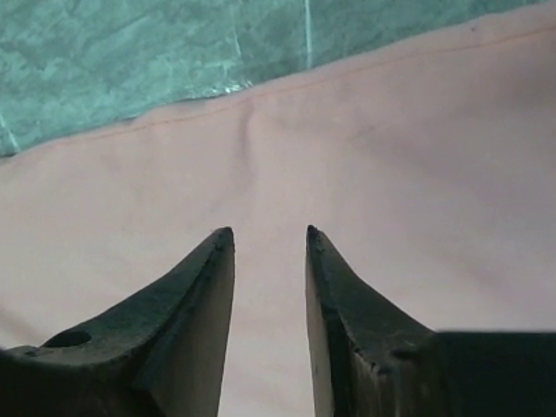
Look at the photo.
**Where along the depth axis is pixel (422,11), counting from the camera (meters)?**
0.221 m

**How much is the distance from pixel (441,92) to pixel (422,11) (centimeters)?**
3.5 cm

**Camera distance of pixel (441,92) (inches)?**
9.0 in

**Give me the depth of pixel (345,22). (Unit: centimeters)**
22.6 cm

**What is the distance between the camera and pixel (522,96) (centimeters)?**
22.4 cm

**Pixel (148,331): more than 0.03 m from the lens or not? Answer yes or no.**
yes

